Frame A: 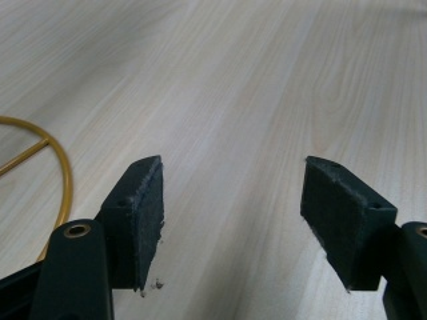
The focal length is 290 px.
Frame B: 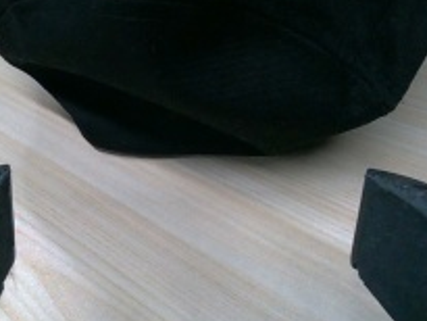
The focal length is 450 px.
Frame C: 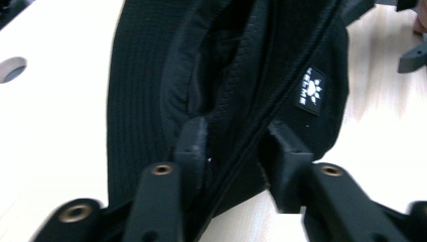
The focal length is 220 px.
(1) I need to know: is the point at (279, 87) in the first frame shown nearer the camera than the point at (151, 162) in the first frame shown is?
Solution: no
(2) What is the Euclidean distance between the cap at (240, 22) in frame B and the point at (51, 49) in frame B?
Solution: 2.6in
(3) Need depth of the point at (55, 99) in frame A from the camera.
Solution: 8.6in
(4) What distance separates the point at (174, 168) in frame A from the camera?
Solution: 7.2in
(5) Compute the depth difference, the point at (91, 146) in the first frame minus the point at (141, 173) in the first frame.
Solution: 4.1in
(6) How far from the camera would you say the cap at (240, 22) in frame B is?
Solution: 5.5in
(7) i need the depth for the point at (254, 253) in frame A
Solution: 6.0in
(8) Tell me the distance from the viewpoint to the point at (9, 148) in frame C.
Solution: 9.4in
